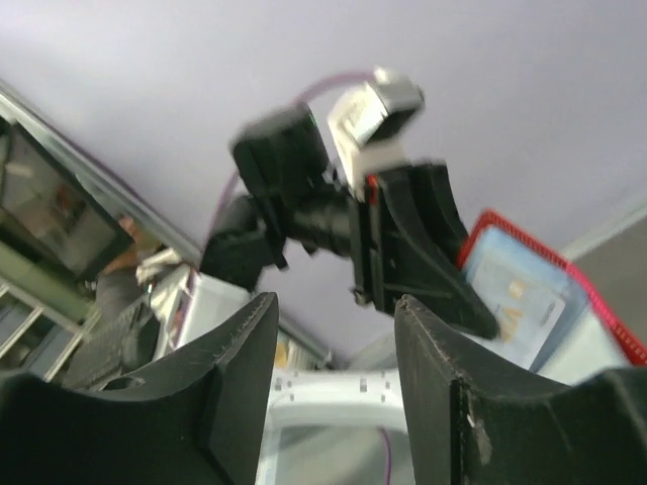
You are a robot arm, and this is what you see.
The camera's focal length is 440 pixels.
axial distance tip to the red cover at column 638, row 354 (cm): 0.9
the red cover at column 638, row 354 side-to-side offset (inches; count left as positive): -5.6
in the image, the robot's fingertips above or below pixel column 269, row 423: above
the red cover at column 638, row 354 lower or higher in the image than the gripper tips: lower
